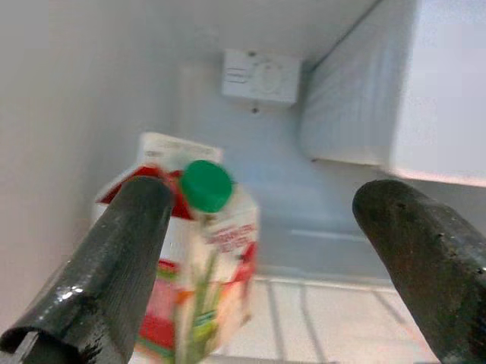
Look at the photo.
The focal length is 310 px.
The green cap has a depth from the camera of 15 cm.
